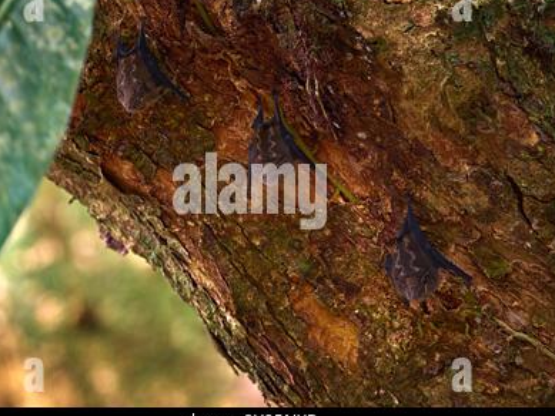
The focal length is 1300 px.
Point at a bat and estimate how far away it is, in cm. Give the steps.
Location: (417, 262)
Edge pixels: (408, 197), (428, 295)
Apparent size = sqrt((428 - 408)^2 + (295 - 197)^2) = 100 px
Real size ≈ 5.5 cm
Depth = focal length * real size / apparent size = 1300 * 5.5 / 100 = 71.5 cm
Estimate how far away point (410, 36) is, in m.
0.665
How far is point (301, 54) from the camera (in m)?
0.677
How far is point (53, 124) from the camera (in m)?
0.486
